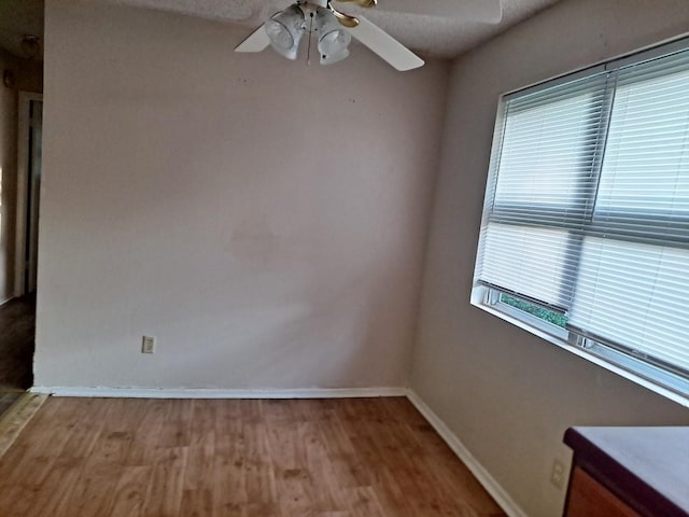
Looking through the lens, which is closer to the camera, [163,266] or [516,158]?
[516,158]

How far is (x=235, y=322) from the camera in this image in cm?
306

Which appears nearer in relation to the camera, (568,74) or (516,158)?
(568,74)

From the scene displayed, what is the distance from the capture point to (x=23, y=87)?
4.52 meters

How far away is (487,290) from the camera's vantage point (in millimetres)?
2617

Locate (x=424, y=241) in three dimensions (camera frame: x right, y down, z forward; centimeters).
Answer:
(58, -12, 328)

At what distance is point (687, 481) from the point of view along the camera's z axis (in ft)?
2.41

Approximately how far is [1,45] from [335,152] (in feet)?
10.9

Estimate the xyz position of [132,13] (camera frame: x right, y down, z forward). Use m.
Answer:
(-1.25, -1.45, 2.70)

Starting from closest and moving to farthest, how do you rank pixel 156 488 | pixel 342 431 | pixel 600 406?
pixel 600 406, pixel 156 488, pixel 342 431

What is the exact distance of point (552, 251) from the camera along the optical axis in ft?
6.75

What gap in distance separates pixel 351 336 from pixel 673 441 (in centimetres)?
246

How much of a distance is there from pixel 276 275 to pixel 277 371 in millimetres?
675

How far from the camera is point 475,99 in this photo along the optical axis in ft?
9.11

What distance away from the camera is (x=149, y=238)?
288 centimetres

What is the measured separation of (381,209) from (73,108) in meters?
2.00

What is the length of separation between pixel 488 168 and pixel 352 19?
133 cm

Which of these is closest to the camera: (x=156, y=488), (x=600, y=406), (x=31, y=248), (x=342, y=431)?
(x=600, y=406)

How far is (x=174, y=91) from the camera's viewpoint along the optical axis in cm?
281

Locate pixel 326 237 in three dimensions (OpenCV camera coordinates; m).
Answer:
(-0.12, -0.14, 3.11)

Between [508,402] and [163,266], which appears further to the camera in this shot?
[163,266]

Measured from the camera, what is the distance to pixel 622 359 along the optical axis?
172cm

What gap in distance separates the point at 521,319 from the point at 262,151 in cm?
186
